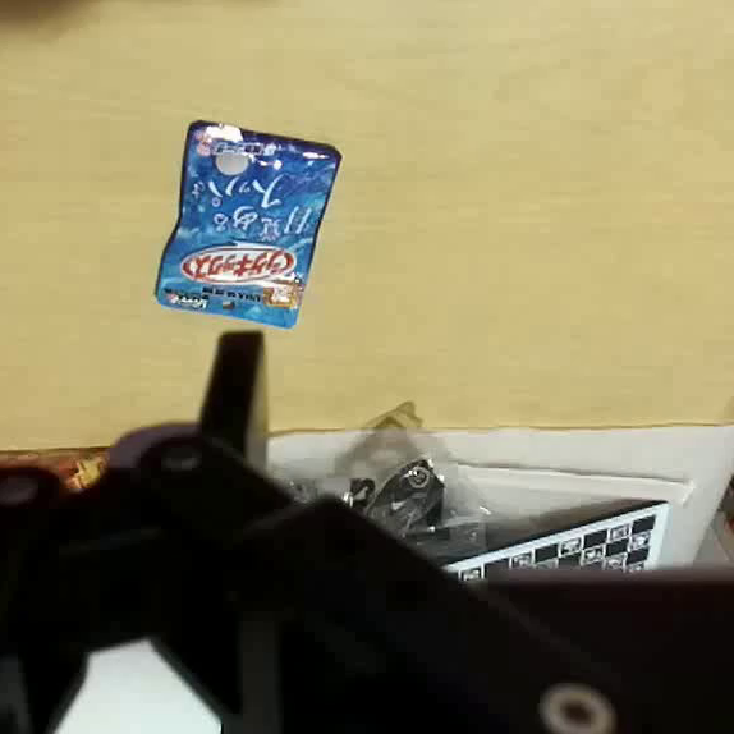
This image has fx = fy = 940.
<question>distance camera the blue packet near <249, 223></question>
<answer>52.6 cm</answer>
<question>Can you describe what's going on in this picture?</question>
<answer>A blue packet with Japanese text lies upside down on a pale wood-look surface, just beyond a dark gripper finger. The gripper's blurry black parts fill much of the lower area. Behind them are a clear plastic bag with black parts inside and a black-and-white checkered board with printed markers.</answer>
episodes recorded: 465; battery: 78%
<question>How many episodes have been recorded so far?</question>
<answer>465 episodes have been recorded so far.</answer>
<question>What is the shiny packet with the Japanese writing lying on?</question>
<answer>A light wooden surface</answer>
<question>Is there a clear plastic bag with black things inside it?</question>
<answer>Yes, there is.</answer>
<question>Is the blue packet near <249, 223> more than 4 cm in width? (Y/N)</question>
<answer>Y</answer>
